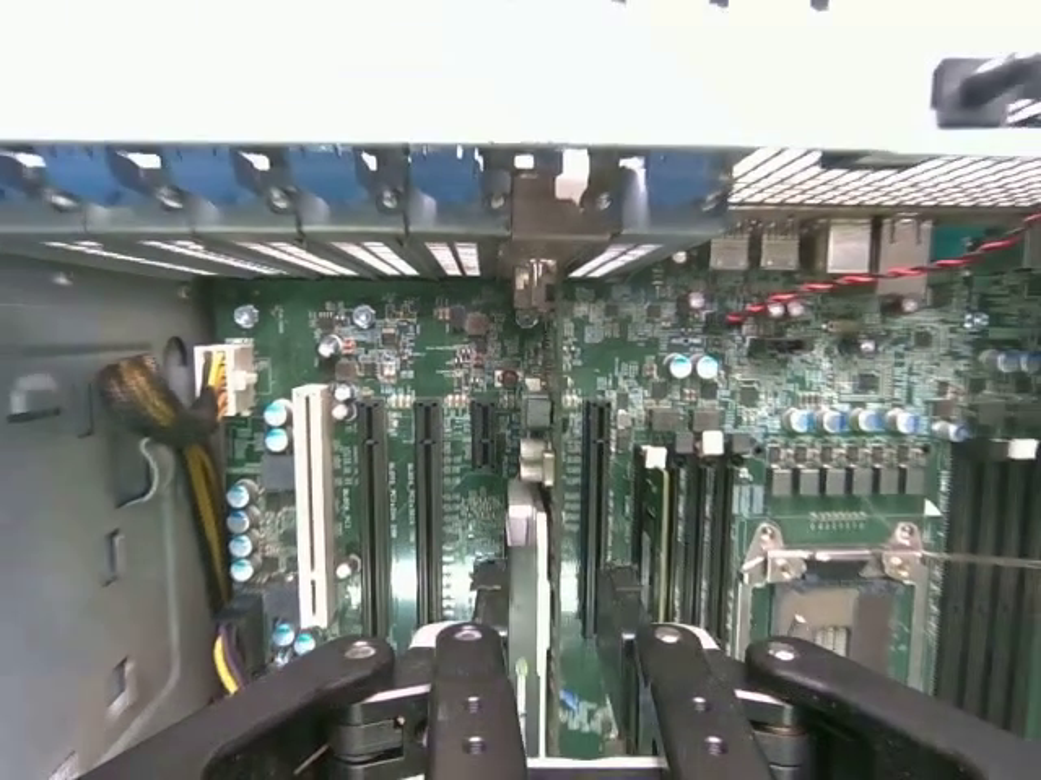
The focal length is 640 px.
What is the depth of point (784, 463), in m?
0.243
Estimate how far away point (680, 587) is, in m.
0.244
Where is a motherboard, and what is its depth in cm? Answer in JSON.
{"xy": [745, 431], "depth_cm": 24.1}
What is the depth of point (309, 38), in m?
0.079
